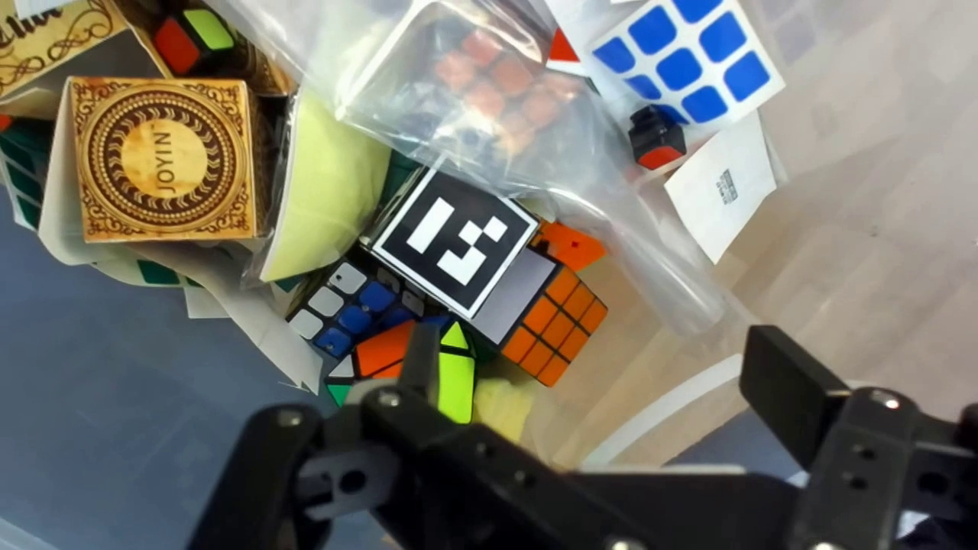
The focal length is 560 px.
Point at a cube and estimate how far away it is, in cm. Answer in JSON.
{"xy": [538, 319], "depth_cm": 28.8}
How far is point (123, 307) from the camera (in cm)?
24.3
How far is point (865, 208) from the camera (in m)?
0.453
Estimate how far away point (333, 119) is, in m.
0.228
